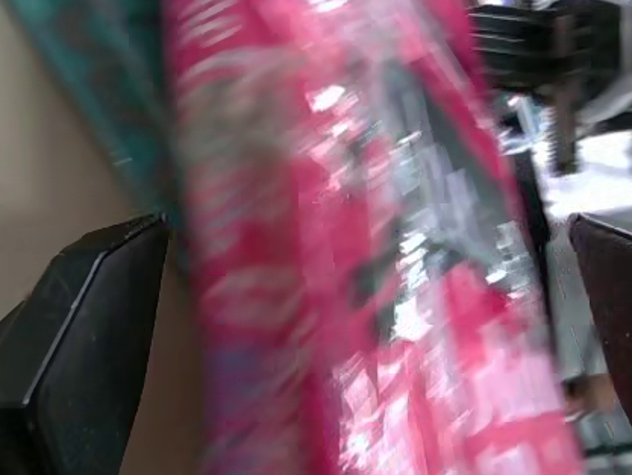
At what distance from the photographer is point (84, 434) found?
6.9cm

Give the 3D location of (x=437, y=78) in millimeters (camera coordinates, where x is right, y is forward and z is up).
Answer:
(36, 174, 47)

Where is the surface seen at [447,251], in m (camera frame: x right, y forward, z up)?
(0.034, 0.154, -0.003)

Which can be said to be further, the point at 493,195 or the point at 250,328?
the point at 493,195

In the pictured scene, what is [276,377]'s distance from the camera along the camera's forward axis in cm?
8.4

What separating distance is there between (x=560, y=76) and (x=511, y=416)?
0.596ft

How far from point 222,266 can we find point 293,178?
18 millimetres

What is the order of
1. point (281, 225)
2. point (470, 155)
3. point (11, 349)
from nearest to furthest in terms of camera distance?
point (11, 349), point (281, 225), point (470, 155)

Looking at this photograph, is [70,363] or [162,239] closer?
[70,363]

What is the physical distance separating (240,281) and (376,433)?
30 millimetres

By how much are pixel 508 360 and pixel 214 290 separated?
0.11 metres

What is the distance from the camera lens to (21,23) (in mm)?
104

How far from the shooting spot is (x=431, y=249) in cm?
14.1

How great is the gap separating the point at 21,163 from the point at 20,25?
26mm

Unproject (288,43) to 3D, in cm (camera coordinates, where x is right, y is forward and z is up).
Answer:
(-0.4, 8.7, 2.9)

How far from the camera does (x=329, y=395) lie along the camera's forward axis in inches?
3.22

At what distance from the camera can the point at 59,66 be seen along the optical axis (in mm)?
106

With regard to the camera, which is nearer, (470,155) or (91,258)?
(91,258)

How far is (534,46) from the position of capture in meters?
0.28

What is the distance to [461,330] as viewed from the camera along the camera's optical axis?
0.15 meters

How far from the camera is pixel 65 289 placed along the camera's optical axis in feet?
0.23

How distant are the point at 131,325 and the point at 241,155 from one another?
0.03 metres

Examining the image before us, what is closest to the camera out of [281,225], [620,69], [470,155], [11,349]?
[11,349]
